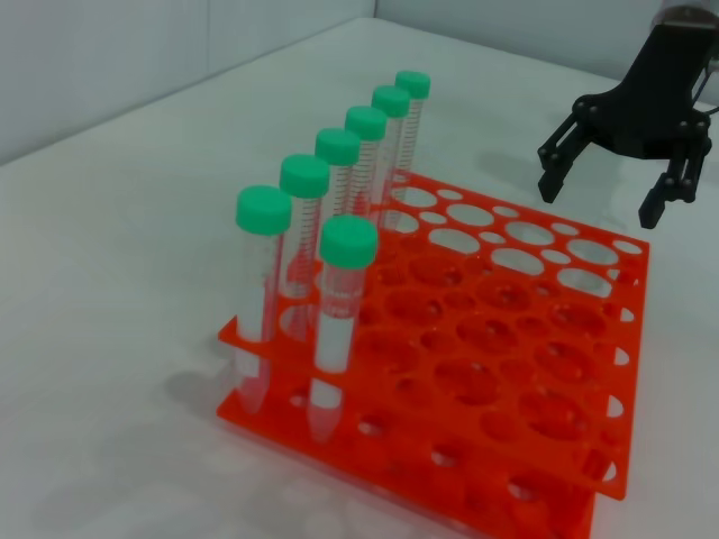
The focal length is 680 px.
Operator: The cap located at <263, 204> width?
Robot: 0.019m
